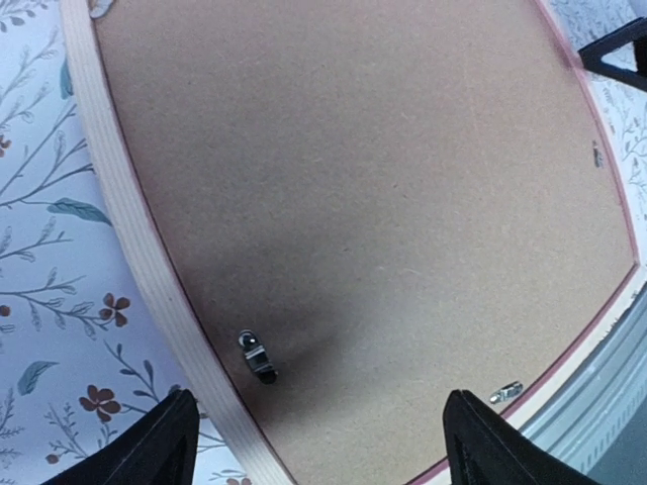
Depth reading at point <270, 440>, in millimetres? 133
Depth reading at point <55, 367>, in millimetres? 117
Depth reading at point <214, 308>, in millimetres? 133
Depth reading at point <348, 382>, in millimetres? 145
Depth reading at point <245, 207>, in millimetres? 139
